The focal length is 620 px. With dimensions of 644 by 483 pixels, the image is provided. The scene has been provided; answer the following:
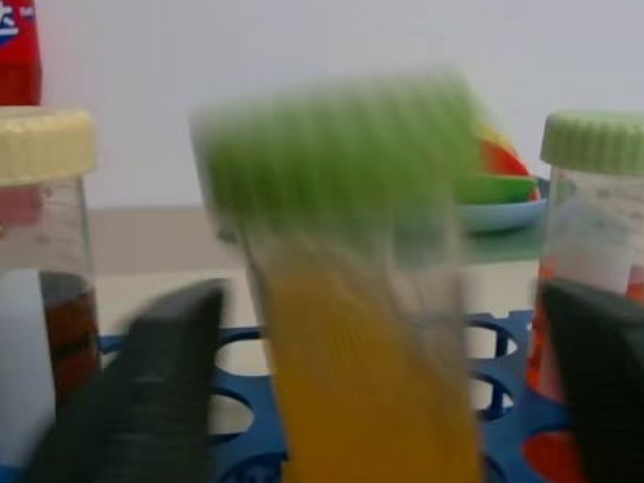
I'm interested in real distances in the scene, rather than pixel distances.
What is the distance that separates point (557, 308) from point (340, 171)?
0.047 metres

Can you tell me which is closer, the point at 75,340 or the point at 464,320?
the point at 464,320

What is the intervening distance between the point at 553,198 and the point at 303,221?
0.344 ft

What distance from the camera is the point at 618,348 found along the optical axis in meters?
0.079

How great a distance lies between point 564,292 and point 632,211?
0.211 feet

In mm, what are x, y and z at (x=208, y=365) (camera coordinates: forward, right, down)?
(97, -18, 20)

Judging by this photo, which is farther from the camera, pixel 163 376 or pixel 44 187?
pixel 44 187

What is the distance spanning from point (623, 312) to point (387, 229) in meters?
0.037

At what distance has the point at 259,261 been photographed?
0.292 ft

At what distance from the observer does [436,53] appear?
1.958 feet

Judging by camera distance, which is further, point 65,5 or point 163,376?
point 65,5

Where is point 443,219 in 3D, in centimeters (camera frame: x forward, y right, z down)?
(8.5, 1.7, -0.3)

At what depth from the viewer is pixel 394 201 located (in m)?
0.081

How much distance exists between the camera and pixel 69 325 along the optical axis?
5.51 inches

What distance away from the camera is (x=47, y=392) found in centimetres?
13.8

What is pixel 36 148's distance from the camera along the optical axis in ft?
0.406

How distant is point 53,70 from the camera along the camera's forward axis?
0.512 m

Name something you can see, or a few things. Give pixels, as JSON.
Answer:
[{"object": "yellow tube", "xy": [367, 385]}]
